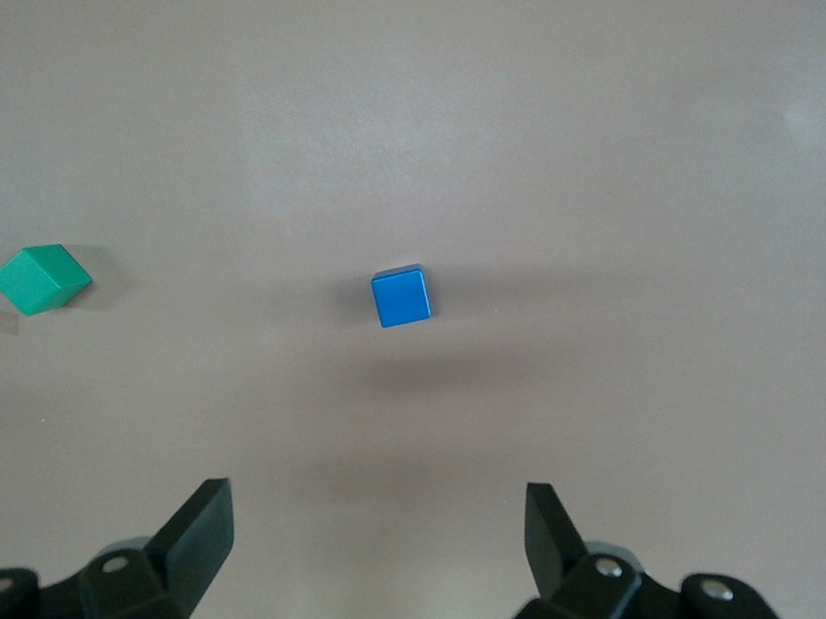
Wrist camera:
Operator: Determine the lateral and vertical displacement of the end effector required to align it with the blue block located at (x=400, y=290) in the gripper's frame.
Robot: left 0.1 cm, up 4.3 cm
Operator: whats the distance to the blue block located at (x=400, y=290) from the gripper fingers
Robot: 32.6 cm
